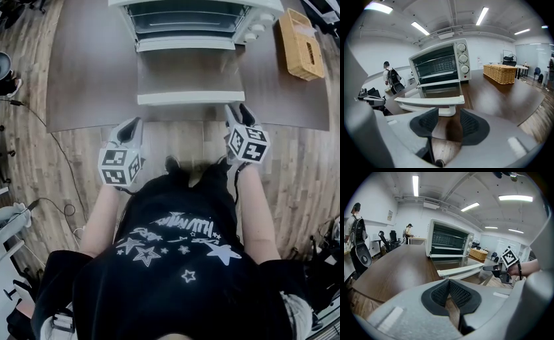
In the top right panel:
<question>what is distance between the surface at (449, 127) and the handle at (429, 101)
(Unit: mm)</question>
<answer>83 mm</answer>
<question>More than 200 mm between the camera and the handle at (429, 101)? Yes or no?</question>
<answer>No</answer>
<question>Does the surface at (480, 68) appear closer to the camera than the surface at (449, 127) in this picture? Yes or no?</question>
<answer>No</answer>
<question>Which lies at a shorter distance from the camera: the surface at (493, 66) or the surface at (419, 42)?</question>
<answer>The surface at (493, 66)</answer>
